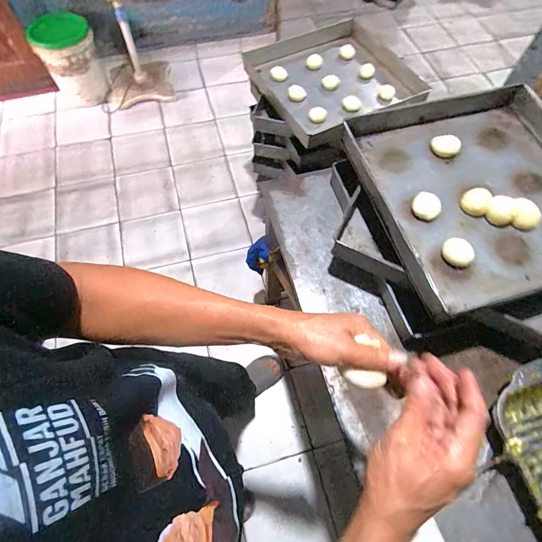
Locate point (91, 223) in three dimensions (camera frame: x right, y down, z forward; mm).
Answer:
(-931, -245, 1784)

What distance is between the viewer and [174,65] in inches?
86.17

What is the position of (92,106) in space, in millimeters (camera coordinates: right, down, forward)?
(-1059, -977, 2042)

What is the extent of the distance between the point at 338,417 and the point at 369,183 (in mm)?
482

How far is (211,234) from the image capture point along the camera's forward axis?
5.912 feet

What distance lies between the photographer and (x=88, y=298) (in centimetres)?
35.2

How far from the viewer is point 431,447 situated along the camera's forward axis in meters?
0.287

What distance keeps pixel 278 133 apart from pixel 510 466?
1.070m

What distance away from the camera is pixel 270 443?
1266 mm

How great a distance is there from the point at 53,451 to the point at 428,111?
3.072 ft

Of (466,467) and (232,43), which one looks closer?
(466,467)

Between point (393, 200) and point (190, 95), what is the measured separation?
5.712ft

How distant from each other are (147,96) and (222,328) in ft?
7.018

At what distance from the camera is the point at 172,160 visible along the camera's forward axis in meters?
1.880

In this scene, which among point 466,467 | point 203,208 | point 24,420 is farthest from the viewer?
point 203,208

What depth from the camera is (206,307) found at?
37.2 centimetres

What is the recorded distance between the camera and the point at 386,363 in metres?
0.353

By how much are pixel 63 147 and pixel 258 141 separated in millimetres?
1317

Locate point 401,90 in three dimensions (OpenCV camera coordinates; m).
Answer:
(0.435, -0.603, 1.152)

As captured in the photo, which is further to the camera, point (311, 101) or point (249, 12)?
point (249, 12)

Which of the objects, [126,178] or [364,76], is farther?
[126,178]

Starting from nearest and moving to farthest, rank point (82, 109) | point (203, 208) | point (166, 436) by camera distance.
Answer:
1. point (166, 436)
2. point (203, 208)
3. point (82, 109)

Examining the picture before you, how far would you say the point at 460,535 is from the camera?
56.9cm
